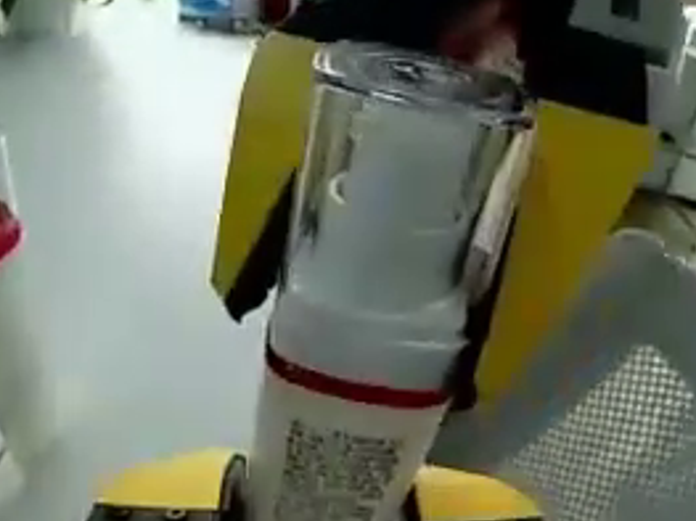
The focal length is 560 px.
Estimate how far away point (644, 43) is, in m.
0.091
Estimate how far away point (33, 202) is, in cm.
43.4
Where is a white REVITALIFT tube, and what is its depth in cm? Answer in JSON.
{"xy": [414, 133], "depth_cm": 6.2}
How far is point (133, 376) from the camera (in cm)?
29.9
